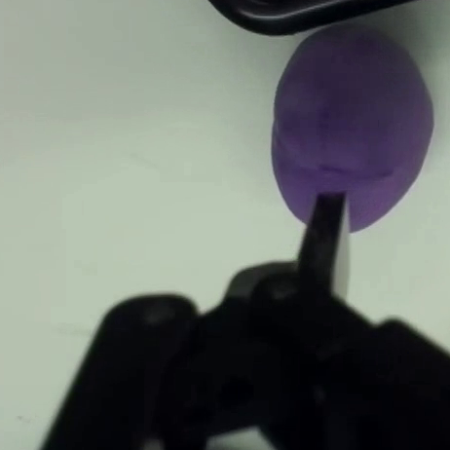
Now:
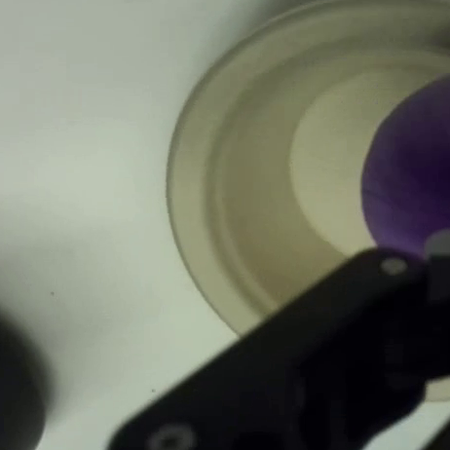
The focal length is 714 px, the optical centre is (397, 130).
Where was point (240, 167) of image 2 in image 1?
out of view
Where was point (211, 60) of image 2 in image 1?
out of view
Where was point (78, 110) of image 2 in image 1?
hidden
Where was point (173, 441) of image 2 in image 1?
on the gripper
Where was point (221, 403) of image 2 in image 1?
on the gripper
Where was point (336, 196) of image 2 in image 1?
out of view
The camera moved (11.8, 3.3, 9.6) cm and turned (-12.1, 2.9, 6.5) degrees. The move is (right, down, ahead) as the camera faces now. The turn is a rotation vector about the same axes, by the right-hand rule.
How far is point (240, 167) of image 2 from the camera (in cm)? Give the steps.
Match in image 1: out of view, so can't triangulate
Estimated depth: about 24.9 cm
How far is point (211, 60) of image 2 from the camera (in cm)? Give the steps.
Match in image 1: out of view, so can't triangulate
Estimated depth: about 26.2 cm
